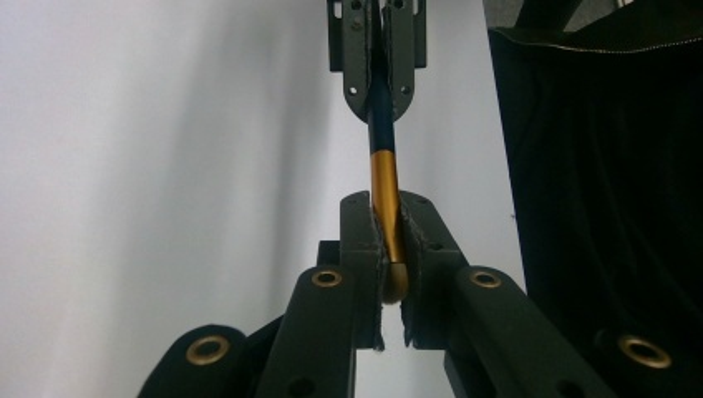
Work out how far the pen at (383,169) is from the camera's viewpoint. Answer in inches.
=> ~3.9 inches.
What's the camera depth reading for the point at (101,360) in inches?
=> ~6.9 inches.
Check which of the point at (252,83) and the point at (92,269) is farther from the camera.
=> The point at (252,83).
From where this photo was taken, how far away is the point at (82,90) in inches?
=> ~8.6 inches.
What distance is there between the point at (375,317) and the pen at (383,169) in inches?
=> ~1.6 inches.
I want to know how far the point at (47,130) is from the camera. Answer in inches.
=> ~8.2 inches.
